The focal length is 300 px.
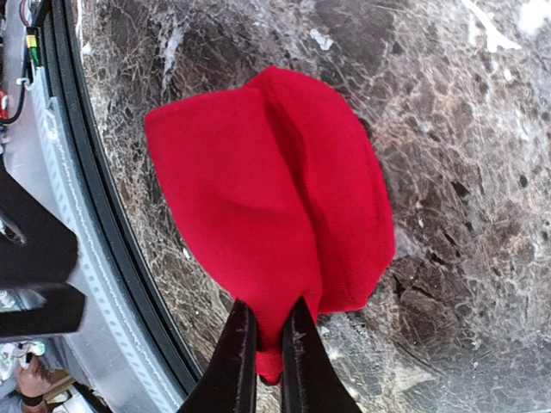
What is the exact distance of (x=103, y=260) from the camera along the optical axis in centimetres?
19.3

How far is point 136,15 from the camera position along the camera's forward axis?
112 mm

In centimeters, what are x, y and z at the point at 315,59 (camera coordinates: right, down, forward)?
(1.4, -4.2, 7.6)

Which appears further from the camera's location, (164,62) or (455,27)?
(164,62)

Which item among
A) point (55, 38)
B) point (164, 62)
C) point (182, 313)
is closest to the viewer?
point (164, 62)

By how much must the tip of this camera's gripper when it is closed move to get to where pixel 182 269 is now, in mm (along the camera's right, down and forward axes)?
(-42, 1, 57)

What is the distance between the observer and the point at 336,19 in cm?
6.8

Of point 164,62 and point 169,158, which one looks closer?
point 169,158

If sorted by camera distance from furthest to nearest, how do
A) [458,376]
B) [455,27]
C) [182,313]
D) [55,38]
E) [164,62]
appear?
[55,38] > [182,313] > [164,62] > [458,376] > [455,27]

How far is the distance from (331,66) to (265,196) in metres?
0.040

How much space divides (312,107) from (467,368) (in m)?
0.095

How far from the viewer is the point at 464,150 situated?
0.198 ft

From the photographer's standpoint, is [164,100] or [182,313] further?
[182,313]

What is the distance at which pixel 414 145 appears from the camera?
6.8 cm

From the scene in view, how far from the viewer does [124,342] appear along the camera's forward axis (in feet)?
0.717

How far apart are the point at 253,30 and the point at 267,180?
5.1 cm

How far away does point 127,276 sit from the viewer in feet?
0.586

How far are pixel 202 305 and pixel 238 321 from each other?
0.079 metres

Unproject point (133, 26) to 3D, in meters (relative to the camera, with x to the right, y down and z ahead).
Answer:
(-0.065, -0.088, 0.115)

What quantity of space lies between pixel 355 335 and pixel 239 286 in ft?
0.157

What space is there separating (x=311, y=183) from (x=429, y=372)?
0.249 feet

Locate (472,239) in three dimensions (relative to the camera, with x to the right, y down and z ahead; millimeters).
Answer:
(54, 9, 64)

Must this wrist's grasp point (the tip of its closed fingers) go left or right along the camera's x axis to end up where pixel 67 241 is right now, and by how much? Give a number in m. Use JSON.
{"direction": "left", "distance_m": 0.054}

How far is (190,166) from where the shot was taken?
74 millimetres

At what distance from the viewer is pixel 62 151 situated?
0.188 m

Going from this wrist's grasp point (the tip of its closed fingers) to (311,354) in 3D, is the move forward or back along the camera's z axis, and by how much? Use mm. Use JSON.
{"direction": "back", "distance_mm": 27}

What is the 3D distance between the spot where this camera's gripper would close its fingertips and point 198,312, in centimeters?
7.4
